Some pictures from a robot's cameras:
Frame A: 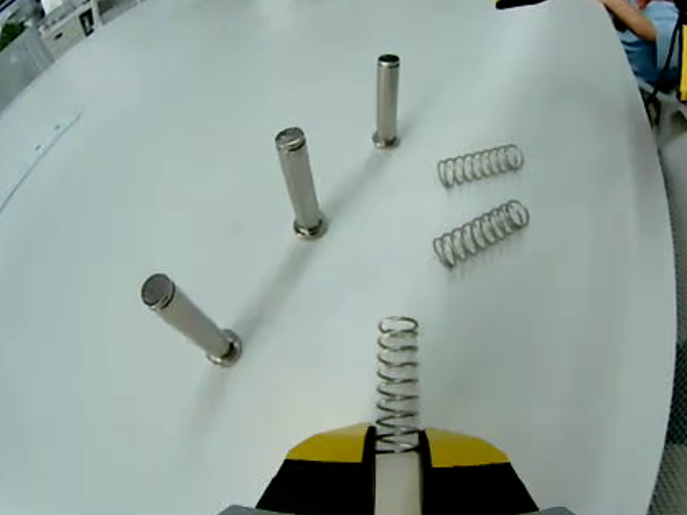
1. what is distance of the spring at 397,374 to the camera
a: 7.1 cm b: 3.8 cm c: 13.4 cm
c: 13.4 cm
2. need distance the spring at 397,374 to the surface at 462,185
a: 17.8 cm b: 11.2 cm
b: 11.2 cm
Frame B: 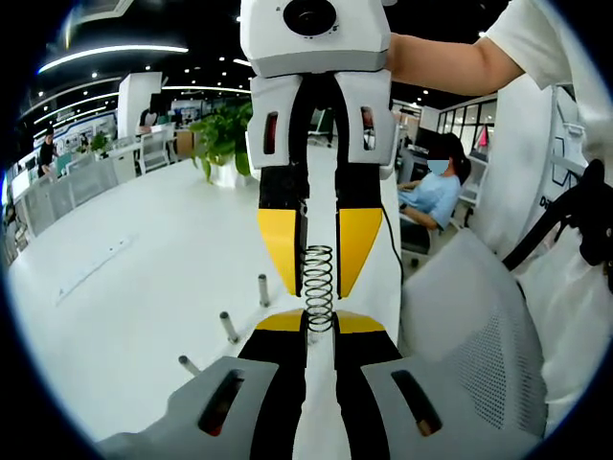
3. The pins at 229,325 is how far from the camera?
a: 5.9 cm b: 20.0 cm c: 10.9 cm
b: 20.0 cm
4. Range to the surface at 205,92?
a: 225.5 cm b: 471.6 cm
b: 471.6 cm
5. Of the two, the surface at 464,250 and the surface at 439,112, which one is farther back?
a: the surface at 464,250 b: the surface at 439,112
b: the surface at 439,112
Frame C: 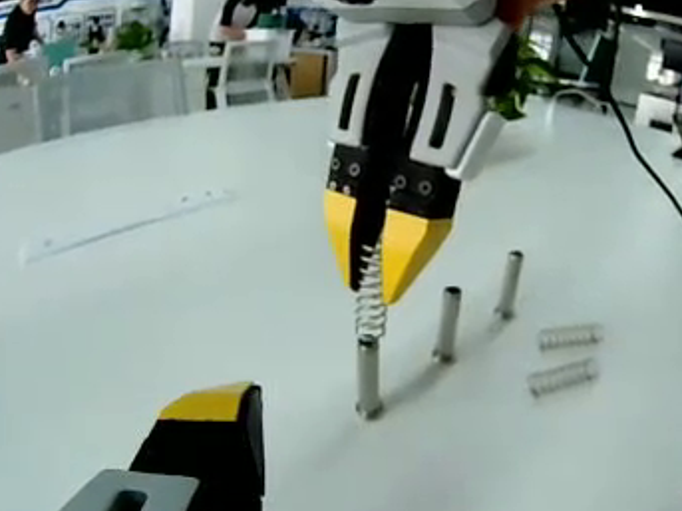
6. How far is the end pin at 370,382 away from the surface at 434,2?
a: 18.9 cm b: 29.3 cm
a: 18.9 cm
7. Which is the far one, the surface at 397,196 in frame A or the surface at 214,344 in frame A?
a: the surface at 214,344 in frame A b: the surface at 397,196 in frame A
b: the surface at 397,196 in frame A
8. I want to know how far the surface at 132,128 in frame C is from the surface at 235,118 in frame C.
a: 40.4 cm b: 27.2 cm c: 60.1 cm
b: 27.2 cm
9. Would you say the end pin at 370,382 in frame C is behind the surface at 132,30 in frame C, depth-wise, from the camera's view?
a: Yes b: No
b: No
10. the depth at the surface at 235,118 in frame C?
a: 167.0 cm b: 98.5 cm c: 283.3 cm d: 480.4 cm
b: 98.5 cm
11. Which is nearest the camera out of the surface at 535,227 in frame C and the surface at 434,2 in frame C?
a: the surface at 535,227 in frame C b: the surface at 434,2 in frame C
b: the surface at 434,2 in frame C
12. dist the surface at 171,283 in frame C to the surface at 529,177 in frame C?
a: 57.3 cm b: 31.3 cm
a: 57.3 cm
